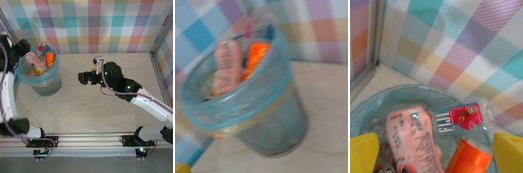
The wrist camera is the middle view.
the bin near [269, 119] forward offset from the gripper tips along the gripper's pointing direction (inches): 11
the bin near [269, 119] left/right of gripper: left
